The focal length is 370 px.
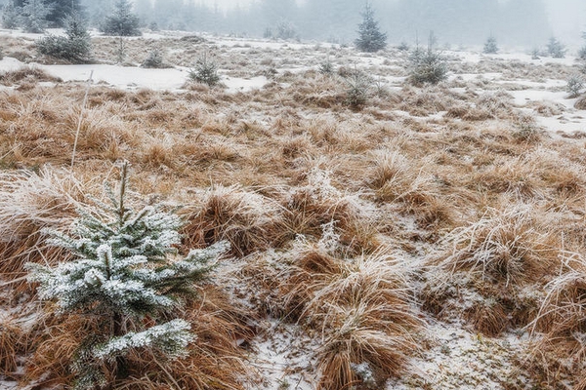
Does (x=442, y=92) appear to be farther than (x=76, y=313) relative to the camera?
Yes

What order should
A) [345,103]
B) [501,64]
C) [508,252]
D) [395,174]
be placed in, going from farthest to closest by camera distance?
1. [501,64]
2. [345,103]
3. [395,174]
4. [508,252]

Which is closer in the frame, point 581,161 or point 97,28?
point 581,161

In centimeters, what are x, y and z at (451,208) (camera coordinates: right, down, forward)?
(147, 12, 325)

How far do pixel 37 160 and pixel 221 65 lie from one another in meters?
10.4

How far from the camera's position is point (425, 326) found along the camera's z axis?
228 cm

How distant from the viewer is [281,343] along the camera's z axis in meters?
2.26

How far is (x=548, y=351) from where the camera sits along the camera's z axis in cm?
199

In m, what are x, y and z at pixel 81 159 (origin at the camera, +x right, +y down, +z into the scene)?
(-2.12, -0.39, 4.11)

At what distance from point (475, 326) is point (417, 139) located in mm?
3714

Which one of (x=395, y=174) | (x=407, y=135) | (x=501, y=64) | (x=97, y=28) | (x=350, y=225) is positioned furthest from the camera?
(x=97, y=28)

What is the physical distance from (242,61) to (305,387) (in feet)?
46.3

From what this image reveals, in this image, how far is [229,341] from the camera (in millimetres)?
2161

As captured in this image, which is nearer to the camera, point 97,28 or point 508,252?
point 508,252

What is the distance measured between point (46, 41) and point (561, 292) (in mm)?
14046

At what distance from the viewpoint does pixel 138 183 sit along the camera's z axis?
3.52 m

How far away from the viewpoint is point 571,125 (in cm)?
715

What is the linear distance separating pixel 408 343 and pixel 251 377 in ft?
2.90

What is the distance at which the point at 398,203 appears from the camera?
3431 mm

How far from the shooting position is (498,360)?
2019 millimetres

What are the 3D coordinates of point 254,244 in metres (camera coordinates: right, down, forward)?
(-0.27, 0.37, 2.91)

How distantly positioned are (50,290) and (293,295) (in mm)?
1295

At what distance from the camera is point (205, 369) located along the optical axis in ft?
6.53
